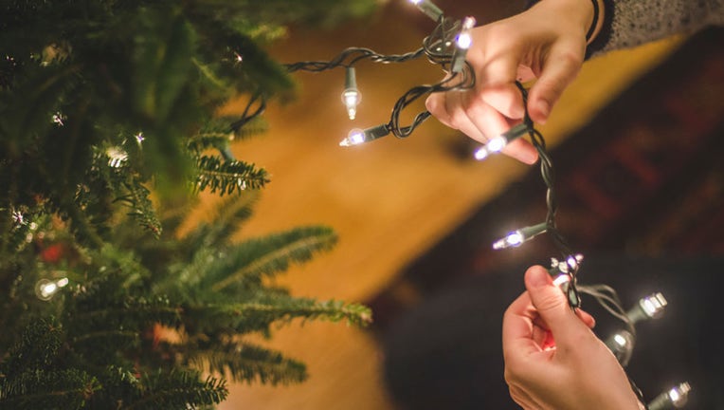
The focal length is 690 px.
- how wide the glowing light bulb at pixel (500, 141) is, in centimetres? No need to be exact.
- Approx. 1 cm
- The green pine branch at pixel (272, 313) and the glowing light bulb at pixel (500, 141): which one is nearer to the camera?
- The glowing light bulb
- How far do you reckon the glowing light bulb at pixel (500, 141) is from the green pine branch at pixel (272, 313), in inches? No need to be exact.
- Approx. 10 in
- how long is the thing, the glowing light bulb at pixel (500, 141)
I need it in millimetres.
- Approx. 46 mm
